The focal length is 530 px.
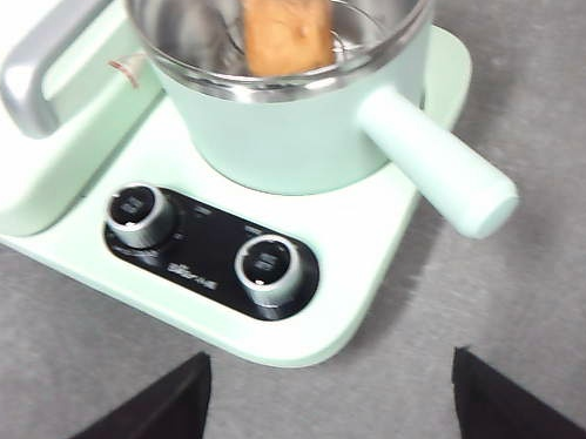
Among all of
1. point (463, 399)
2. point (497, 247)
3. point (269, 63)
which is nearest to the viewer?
point (463, 399)

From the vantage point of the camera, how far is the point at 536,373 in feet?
0.97

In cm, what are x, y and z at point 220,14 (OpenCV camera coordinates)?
(-4.3, -12.2, 32.5)

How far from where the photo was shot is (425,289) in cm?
33.2

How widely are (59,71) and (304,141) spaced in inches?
6.13

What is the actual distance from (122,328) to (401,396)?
18.1 cm

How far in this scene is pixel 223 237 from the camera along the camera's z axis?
30.4cm

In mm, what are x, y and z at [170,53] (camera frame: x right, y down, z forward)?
(-66, -90, 298)

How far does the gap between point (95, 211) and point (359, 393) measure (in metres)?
0.19

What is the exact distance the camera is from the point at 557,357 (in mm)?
298

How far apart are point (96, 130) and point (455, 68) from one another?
228mm

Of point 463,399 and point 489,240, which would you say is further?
point 489,240

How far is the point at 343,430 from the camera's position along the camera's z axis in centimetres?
29.5

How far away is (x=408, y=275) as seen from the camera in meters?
0.34

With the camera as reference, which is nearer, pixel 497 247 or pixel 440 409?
pixel 440 409

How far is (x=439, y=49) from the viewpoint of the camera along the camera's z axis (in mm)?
356

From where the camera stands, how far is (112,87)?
334 mm

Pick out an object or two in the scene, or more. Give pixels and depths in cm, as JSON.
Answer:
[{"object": "pot", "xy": [296, 115], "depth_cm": 25.4}, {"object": "orange-brown potatoes", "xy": [285, 21], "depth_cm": 26.9}]
